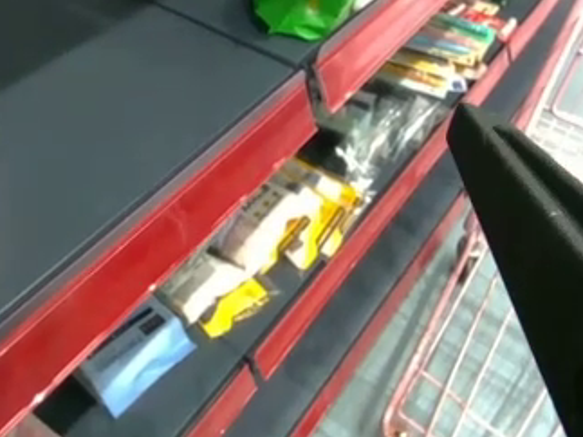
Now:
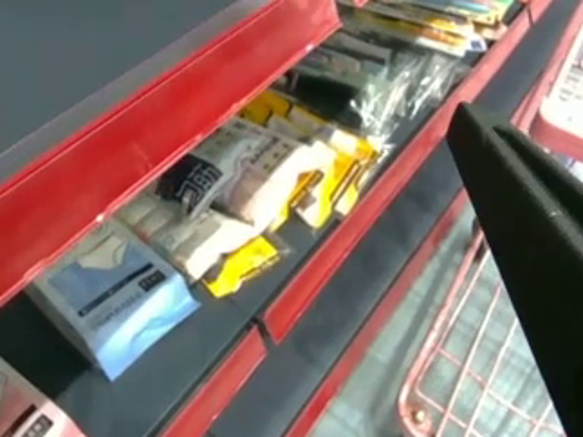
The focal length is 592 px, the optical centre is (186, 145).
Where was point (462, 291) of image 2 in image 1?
[446, 313]
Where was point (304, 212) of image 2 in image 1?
[292, 254]
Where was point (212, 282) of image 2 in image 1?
[207, 323]
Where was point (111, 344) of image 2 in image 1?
[115, 383]
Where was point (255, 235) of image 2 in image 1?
[246, 278]
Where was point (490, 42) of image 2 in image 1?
[470, 82]
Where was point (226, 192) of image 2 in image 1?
[220, 238]
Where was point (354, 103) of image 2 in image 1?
[340, 149]
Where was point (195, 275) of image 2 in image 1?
[192, 317]
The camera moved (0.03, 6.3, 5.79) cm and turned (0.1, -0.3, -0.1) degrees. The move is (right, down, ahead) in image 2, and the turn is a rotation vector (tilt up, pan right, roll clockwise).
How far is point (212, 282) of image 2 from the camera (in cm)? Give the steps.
Same point in image 1: (207, 323)
Lens distortion: small
Without the rotation = (207, 323) rotated by (-0.1, 0.3, 0.1) degrees = (210, 324)
Disparity in y = 324 − 282 = 42 px
Pixels from centre = 324 − 145 = 179 px
Depth = (focal length × move down − pixels from centre × move ahead) ÷ disparity = (592 × 6.3 − 179 × 5.79) ÷ 42 = (3729.6 − 1036.41) ÷ 42 = 2693.19 ÷ 42 = 64.1 cm
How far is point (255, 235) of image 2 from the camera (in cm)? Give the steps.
Same point in image 1: (246, 278)
Lens distortion: small
Without the rotation = (246, 278) rotated by (-0.1, 0.3, 0.1) degrees = (249, 279)
Disparity in y = 279 − 235 = 44 px
Pixels from centre = 279 − 145 = 134 px
Depth = (focal length × move down − pixels from centre × move ahead) ÷ disparity = (592 × 6.3 − 134 × 5.79) ÷ 44 = (3729.6 − 775.86) ÷ 44 = 2953.74 ÷ 44 = 67.1 cm
